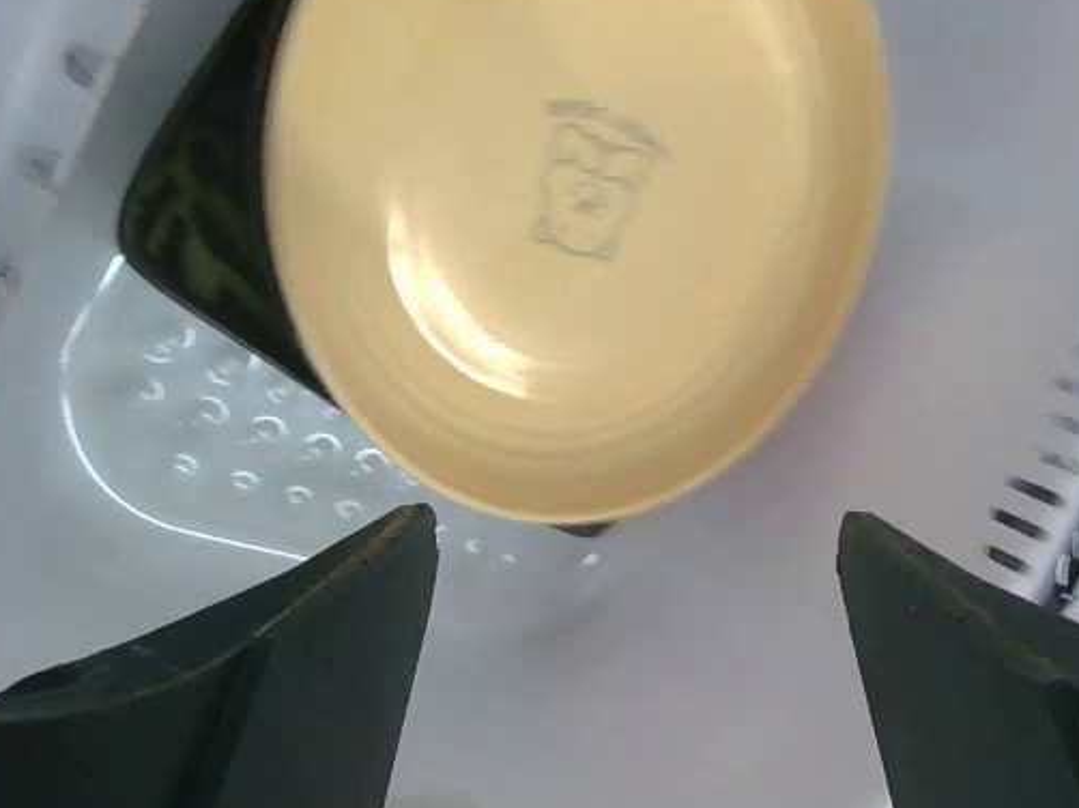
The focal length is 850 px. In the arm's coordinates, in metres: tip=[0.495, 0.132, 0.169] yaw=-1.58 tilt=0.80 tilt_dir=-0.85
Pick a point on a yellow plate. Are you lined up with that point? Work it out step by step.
Yellow plate: pixel (577, 149)
Going straight down, the gripper lands at: (401, 375)
Gap right in the picture ≈ 0.060 m
Gap up in the picture ≈ 0.056 m
Picture right, in the arm's axes = (cos(yaw), sin(yaw)) = (cos(-1.58), sin(-1.58)) = (-0.009, -1.000)
Picture up, in the arm's axes = (-sin(yaw), cos(yaw)) = (1.000, -0.009)
Move = gap right × picture right + gap up × picture up = 0.060 × (-0.009, -1.000) + 0.056 × (1.000, -0.009) = (0.055, -0.061) m
New position = tip + move = (0.495, 0.132) + (0.055, -0.061) = (0.550, 0.071) m
Length of the move = √(0.055² + (-0.061)²) = 0.082 m
Lined up (within 0.02 m)? 0.082 ≥ 0.02, so no
